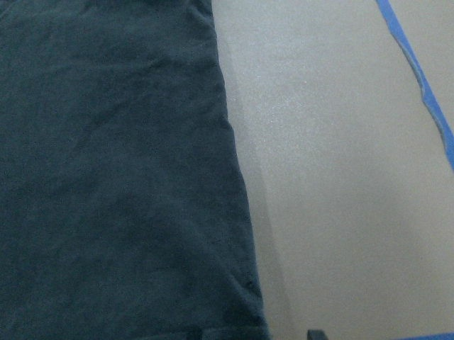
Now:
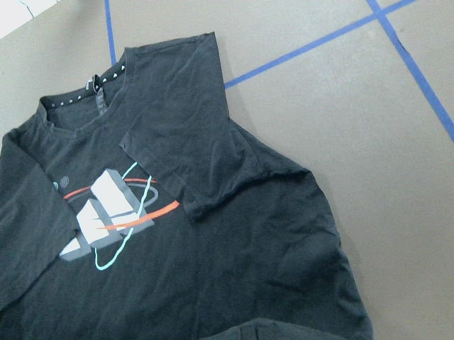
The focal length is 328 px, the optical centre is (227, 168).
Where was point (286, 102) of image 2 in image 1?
out of view
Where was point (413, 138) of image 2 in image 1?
[343, 19]
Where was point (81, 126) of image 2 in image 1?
out of view
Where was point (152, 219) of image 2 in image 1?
out of view
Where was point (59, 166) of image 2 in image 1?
out of view
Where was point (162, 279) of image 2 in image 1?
out of view
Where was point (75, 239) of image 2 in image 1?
out of view
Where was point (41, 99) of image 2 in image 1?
out of view
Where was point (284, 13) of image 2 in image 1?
out of view
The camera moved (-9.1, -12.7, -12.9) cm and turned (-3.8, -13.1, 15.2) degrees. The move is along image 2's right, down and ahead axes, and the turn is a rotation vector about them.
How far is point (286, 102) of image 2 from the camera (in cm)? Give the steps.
Same point in image 1: out of view, so can't triangulate
Depth by eye ≈ 42.4 cm
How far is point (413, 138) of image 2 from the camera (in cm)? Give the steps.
Same point in image 1: (343, 19)
Lens distortion: small
With the camera's turn undone = (343, 19) rotated by (3.8, 13.1, -15.2) degrees = (387, -65)
Parallax in y = -65 - 138 = -203 px
Pixels from centre = -65 - 168 = -233 px
Depth = (focal length * move down - pixels from centre * move ahead) / parallax = (328 * (-12.7) - (-233) * (-12.9)) / (-203) = (-4165.6 - 3005.7) / (-203) = -7171.3 / (-203) = 35.3 cm
